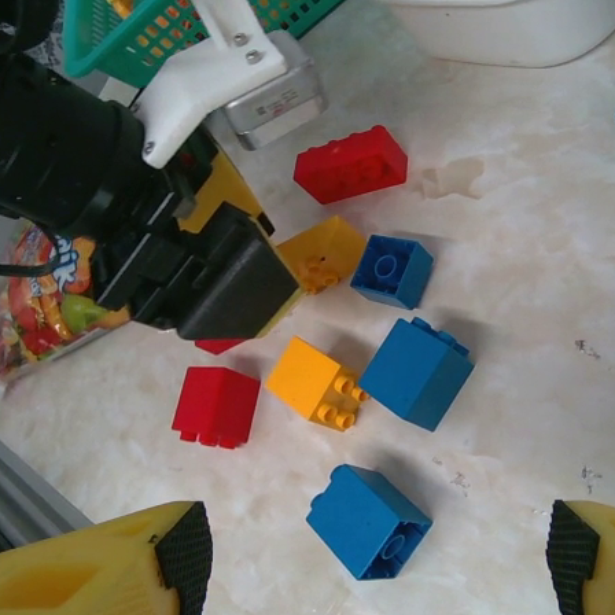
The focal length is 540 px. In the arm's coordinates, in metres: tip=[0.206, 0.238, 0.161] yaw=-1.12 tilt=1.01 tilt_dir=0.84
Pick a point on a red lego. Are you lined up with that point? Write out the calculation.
Red lego: at (360, 164)
Spot straight below the gripper: (580, 556)
Offset right in the image ≈ -0.084 m
Offset up in the image ≈ 0.213 m
Image right, in the arm's axes = (cos(yaw), sin(yaw)) = (cos(-1.12), sin(-1.12)) = (0.436, -0.900)
Image up, in the arm's axes = (-sin(yaw), cos(yaw)) = (0.900, 0.436)
Move = offset right * image right + offset up * image up = -0.084 * (0.436, -0.900) + 0.213 * (0.900, 0.436) = (0.155, 0.168) m
Target = tip + move = (0.206, 0.238) + (0.155, 0.168) = (0.361, 0.406) m
Distance to move = sqrt(0.155^2 + 0.168^2) = 0.229 m
Lined up (within 0.02 m)? 0.229 >= 0.02, so no
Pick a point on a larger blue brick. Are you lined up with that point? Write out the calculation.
Larger blue brick: at (419, 369)
Spot straight below the gripper: (580, 556)
Offset right in the image ≈ -0.050 m
Offset up in the image ≈ 0.076 m
Image right, in the arm's axes = (cos(yaw), sin(yaw)) = (cos(-1.12), sin(-1.12)) = (0.436, -0.900)
Image up, in the arm's axes = (-sin(yaw), cos(yaw)) = (0.900, 0.436)
Move = offset right * image right + offset up * image up = -0.050 * (0.436, -0.900) + 0.076 * (0.900, 0.436) = (0.047, 0.078) m
Target = tip + move = (0.206, 0.238) + (0.047, 0.078) = (0.253, 0.316) m
Distance to move = sqrt(0.047^2 + 0.078^2) = 0.091 m
Lined up (within 0.02 m)? 0.091 >= 0.02, so no
